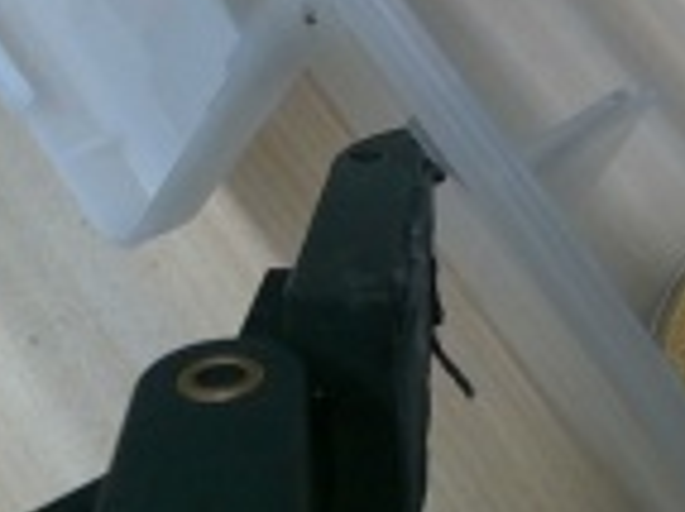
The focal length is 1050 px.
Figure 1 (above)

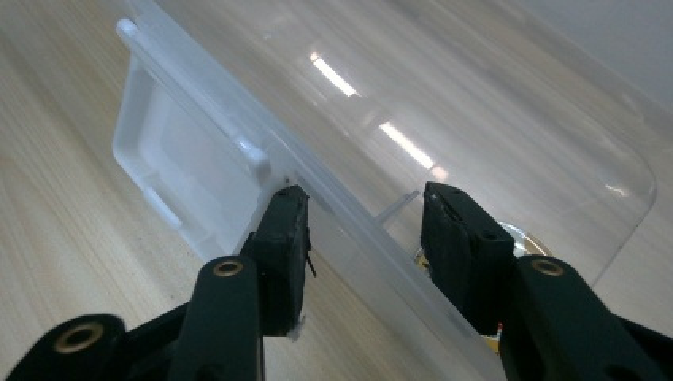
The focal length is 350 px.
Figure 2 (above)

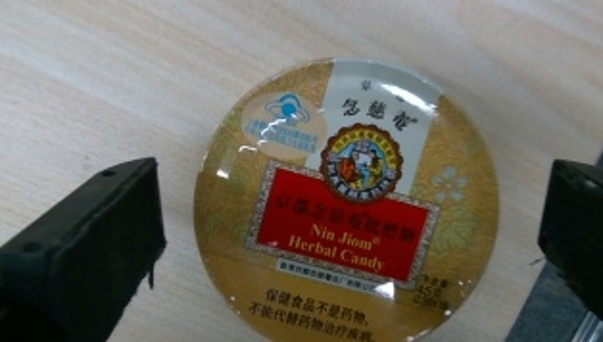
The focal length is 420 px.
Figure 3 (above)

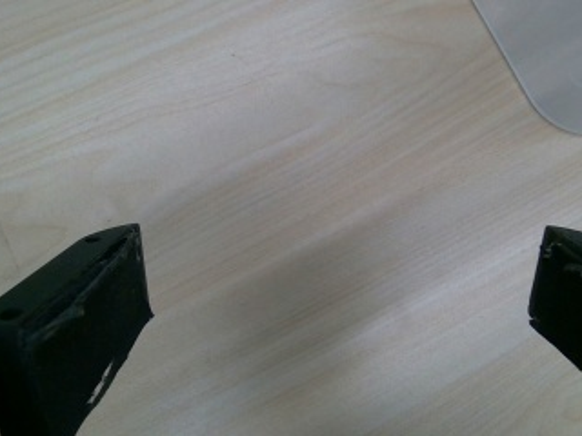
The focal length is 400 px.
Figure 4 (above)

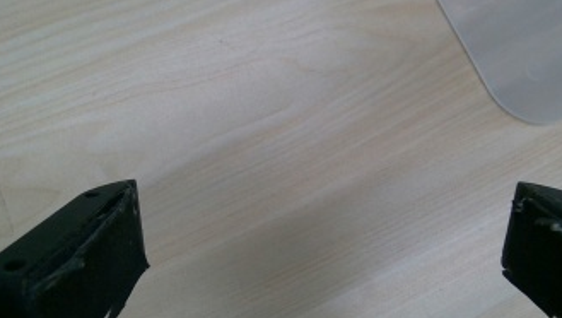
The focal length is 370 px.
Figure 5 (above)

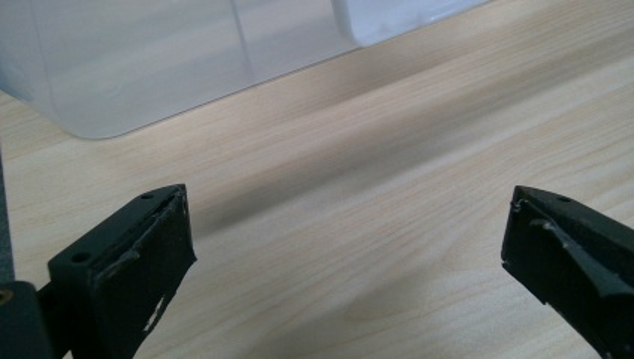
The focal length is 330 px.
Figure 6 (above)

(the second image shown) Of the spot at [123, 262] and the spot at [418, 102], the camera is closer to the spot at [123, 262].
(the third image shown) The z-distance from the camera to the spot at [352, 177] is 9.4 cm.
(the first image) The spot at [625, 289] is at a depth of 18.3 cm.
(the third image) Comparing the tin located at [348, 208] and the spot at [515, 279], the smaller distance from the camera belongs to the tin located at [348, 208].
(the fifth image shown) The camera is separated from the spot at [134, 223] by 8.7 cm.
